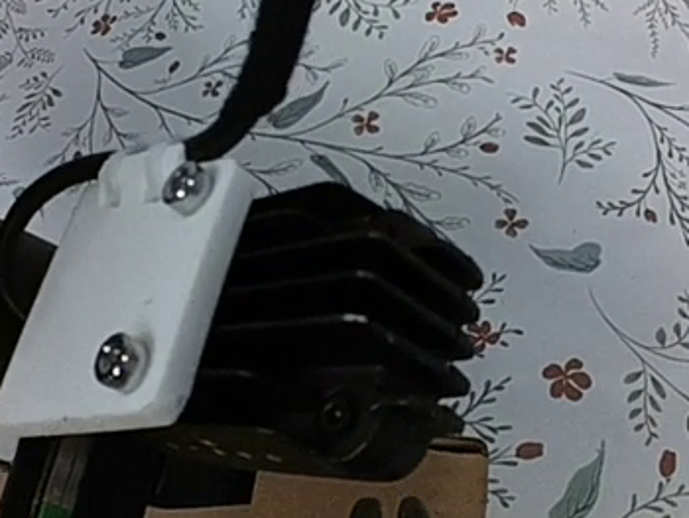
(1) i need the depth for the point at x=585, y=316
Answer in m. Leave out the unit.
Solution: 0.240
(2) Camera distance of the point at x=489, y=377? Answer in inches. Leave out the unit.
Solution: 9.4
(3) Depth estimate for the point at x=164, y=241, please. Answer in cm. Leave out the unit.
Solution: 8.7
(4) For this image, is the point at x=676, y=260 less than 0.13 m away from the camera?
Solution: no
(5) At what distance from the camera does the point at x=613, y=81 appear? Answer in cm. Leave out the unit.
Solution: 28.6
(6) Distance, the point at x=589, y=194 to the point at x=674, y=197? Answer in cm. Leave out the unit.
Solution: 3.6
